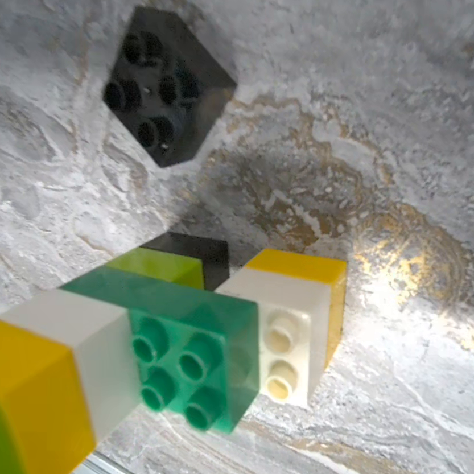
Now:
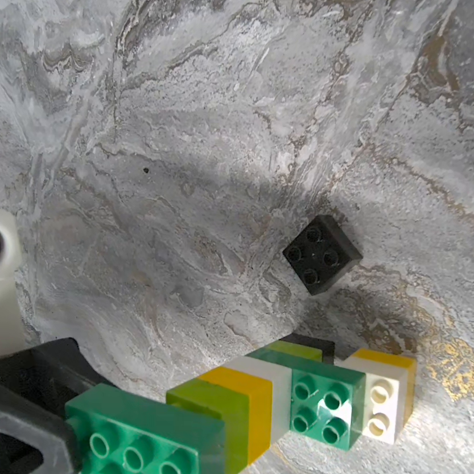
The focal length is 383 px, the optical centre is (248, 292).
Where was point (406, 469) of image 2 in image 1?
[339, 401]
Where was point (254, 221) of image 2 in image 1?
[67, 55]
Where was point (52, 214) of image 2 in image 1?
out of view
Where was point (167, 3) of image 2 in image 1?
out of view
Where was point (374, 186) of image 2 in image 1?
out of view
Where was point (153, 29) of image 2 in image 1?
out of view
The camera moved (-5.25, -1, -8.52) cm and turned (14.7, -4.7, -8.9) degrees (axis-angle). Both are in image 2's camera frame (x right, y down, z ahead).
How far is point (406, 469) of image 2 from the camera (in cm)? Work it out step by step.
In image 1: (339, 401)
Lens distortion: small, but non-square pixels can throw off triangulation
Estimated depth ≈ 22.3 cm
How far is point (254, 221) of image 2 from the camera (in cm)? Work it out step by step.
In image 1: (67, 55)
Lens distortion: small, but non-square pixels can throw off triangulation
Estimated depth ≈ 26.5 cm
